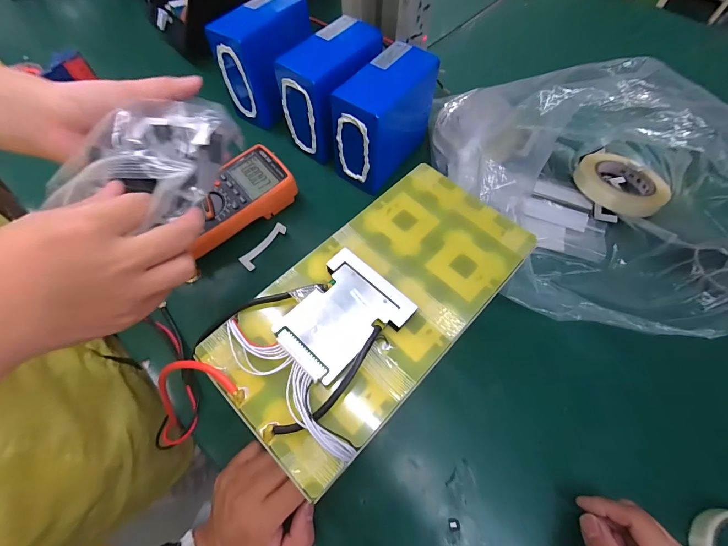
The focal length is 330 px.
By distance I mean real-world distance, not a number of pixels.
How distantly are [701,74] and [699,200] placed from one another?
785 millimetres

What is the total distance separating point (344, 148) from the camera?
46.3 cm

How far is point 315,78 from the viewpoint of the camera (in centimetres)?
41.3

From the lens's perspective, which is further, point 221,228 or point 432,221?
point 221,228

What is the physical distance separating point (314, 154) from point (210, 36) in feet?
0.68

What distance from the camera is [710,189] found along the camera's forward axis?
34.3 centimetres

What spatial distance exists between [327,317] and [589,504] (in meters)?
0.30

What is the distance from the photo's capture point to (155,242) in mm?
218

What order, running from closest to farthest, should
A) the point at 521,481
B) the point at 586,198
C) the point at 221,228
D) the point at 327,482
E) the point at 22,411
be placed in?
the point at 327,482 → the point at 22,411 → the point at 521,481 → the point at 221,228 → the point at 586,198

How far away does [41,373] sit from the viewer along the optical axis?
0.970 ft

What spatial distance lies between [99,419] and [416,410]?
13.30 inches

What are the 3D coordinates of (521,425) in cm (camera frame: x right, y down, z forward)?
(18.0, 17.3, 37.9)

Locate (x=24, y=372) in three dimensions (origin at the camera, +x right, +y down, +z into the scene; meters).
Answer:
(-0.285, 0.083, 0.279)

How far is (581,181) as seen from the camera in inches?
19.35

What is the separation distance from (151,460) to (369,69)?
583mm

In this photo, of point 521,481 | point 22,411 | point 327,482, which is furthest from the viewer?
point 521,481

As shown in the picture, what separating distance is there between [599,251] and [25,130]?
0.61 m

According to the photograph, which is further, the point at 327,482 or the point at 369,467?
the point at 369,467

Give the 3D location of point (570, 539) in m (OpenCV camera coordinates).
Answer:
(0.201, 0.259, 0.324)

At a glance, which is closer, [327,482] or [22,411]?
[327,482]

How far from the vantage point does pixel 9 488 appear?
0.26 metres

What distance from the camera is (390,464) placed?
34.5 centimetres

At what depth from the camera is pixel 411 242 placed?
0.996 feet
